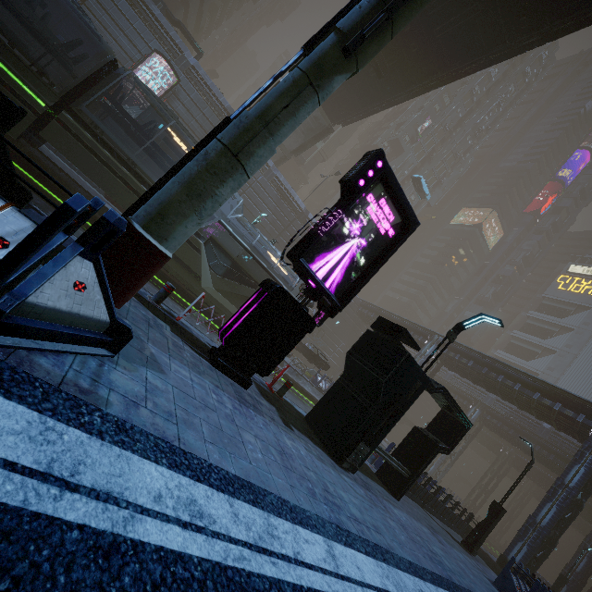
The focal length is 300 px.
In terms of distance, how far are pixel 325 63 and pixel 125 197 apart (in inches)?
426

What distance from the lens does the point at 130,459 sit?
2.40m

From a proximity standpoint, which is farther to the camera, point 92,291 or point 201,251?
point 201,251

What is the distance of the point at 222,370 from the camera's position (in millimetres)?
6414

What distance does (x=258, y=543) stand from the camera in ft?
9.05

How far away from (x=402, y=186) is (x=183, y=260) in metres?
55.8

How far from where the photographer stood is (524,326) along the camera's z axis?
66.4 m

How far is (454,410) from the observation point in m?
10.1

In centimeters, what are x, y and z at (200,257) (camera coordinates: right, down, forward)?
(-463, -186, 1430)

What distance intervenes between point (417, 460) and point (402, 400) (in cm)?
406

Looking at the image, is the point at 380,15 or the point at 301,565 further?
the point at 380,15

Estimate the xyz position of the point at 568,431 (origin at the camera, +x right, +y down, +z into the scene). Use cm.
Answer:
(1953, 971, 2122)

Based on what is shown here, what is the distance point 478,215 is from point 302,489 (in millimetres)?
85236

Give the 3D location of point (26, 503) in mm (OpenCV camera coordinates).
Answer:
(-1438, 1108, 1579)

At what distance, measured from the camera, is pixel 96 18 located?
75.8 feet

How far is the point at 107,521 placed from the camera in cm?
184

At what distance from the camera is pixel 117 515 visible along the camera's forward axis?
1915 millimetres

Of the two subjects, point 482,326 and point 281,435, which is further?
point 482,326

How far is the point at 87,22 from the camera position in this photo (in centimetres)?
1129

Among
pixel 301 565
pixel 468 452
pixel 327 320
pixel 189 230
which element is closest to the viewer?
pixel 301 565

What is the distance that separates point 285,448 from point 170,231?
433 cm

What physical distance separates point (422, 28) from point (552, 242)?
8005 cm

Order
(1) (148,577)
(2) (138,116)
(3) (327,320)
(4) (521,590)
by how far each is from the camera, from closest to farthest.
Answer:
(1) (148,577), (4) (521,590), (2) (138,116), (3) (327,320)
